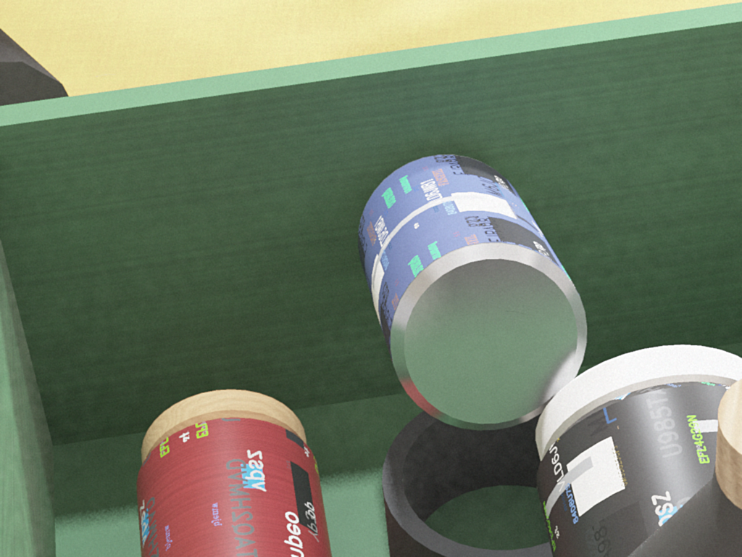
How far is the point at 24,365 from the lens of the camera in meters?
0.810

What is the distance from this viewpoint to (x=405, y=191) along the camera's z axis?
0.755 meters

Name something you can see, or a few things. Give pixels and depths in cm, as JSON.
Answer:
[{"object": "can", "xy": [469, 294], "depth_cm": 67.6}]

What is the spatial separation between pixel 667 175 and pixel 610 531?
0.711 ft

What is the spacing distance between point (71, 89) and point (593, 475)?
1.621ft

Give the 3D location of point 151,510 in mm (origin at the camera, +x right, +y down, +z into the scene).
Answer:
(-81, 85, 761)

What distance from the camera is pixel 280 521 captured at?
0.740 m

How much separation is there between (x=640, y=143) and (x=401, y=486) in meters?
0.164

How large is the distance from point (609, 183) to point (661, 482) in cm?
20.3

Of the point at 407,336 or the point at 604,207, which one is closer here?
the point at 407,336

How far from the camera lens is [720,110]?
0.800 meters

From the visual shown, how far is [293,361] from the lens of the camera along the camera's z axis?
33.71 inches

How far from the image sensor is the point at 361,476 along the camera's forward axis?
2.764ft

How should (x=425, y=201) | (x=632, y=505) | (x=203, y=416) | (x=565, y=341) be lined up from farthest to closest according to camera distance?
(x=203, y=416), (x=425, y=201), (x=565, y=341), (x=632, y=505)

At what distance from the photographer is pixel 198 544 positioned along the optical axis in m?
0.731

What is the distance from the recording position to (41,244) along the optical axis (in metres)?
0.798

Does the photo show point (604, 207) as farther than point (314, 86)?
Yes

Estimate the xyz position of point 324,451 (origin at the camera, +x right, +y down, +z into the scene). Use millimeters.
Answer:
(-19, 71, 855)
